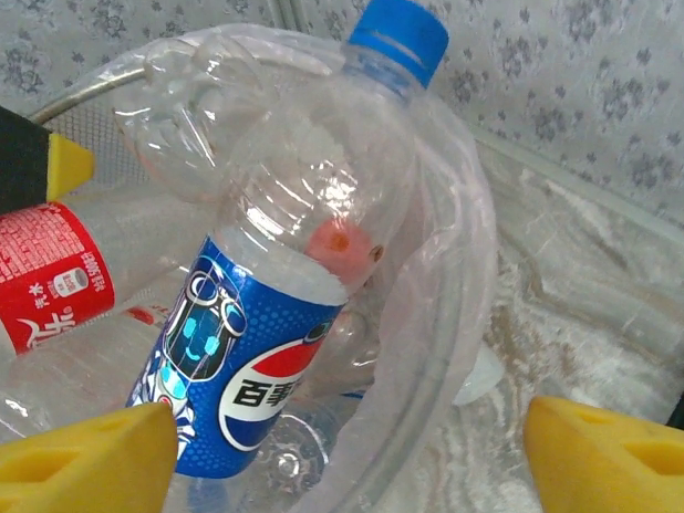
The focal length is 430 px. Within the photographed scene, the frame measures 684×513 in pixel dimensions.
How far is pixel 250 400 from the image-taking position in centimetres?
14.6

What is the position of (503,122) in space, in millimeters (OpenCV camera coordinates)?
(203, -169, 540)

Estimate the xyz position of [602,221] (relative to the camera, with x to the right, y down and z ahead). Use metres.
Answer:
(0.282, -0.038, 0.461)

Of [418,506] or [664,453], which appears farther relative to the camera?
[418,506]

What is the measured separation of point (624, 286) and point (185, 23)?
620 millimetres

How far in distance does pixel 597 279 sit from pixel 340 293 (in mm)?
383

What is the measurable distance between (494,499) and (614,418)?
0.335 m

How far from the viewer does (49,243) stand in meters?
0.194

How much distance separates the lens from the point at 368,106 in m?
0.143

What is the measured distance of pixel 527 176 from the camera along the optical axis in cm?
50.4

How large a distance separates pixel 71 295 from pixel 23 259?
0.080ft

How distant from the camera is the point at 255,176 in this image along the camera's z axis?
14.2cm

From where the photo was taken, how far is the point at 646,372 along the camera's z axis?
0.383 metres

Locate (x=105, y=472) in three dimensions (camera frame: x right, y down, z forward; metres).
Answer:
(-0.038, 0.034, 0.068)

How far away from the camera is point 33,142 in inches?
8.15

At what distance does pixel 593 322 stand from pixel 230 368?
0.390m

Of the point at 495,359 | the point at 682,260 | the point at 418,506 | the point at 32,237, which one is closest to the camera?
the point at 32,237

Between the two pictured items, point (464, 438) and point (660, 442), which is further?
point (464, 438)

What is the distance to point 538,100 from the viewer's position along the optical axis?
480mm

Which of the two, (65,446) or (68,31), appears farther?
(68,31)

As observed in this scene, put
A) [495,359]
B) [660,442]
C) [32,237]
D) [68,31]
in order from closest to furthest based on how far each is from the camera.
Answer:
1. [660,442]
2. [32,237]
3. [495,359]
4. [68,31]

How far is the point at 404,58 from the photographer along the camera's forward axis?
13.4 cm
